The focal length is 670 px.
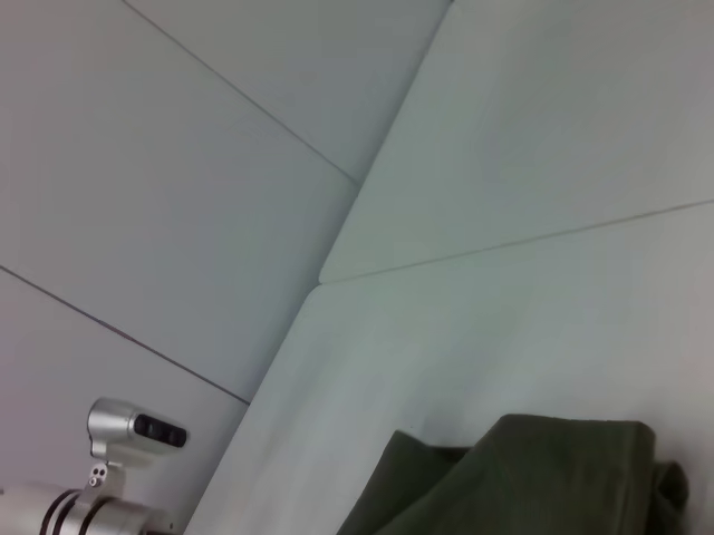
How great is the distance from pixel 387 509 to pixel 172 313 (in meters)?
0.53

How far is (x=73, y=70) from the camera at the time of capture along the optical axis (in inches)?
34.85

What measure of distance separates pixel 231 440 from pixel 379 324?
1.067ft

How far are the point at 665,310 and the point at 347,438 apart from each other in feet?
1.14

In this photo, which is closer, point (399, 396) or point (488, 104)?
point (399, 396)

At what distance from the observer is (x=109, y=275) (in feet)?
2.92

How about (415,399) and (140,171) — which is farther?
(140,171)

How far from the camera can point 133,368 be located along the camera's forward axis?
896mm

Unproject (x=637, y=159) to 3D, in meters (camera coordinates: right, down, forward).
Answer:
(0.224, -0.090, 0.558)

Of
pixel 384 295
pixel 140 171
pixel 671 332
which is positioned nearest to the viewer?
pixel 671 332

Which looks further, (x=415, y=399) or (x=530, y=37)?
(x=530, y=37)

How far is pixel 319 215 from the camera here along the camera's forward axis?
1.05m

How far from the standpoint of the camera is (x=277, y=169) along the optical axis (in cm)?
102.0

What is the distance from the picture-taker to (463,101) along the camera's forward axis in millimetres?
917

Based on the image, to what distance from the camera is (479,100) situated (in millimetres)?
878

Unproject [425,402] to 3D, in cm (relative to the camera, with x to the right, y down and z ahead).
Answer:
(5.5, 11.9, 60.7)

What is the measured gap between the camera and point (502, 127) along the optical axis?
2.569 ft

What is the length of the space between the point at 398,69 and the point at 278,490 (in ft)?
2.36

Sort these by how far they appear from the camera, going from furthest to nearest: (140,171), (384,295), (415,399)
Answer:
1. (140,171)
2. (384,295)
3. (415,399)

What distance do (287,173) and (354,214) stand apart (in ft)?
0.39

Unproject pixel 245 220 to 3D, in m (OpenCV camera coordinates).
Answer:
(-0.172, -0.073, 0.989)

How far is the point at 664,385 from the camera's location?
0.42 meters

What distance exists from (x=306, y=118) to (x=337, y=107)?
6.0cm
